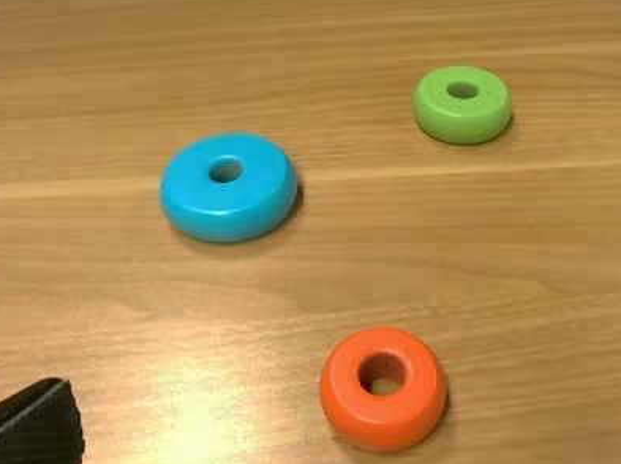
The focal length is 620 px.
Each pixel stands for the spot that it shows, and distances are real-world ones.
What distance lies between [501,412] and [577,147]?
0.160m

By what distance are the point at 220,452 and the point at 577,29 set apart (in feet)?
1.129

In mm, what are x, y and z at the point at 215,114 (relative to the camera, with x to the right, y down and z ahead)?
(-53, -67, 352)

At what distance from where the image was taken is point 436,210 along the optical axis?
289 millimetres

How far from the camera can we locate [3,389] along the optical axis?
9.58 inches

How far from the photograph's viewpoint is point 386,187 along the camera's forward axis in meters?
0.303

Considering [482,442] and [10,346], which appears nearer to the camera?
[482,442]

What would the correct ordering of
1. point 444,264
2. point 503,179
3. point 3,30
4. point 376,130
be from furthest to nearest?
point 3,30
point 376,130
point 503,179
point 444,264

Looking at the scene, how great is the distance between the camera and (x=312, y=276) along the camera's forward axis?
26.8 centimetres

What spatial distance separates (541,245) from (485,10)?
0.219 m

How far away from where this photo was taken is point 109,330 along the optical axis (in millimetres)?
257

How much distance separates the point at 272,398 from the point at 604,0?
36.9cm

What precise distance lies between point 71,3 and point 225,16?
0.386 ft

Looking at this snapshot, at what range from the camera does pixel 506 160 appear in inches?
12.17

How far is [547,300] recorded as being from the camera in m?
0.249

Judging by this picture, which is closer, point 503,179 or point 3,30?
point 503,179

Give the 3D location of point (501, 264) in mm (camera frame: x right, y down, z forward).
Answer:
(83, 14, 264)

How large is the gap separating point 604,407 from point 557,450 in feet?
0.084

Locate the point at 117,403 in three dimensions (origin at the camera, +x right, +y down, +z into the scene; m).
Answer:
(-0.070, 0.062, 0.235)

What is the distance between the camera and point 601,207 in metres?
0.282

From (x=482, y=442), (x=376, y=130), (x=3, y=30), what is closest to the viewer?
(x=482, y=442)

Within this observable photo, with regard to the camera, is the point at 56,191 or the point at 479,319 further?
the point at 56,191

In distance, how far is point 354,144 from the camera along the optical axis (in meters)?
0.327
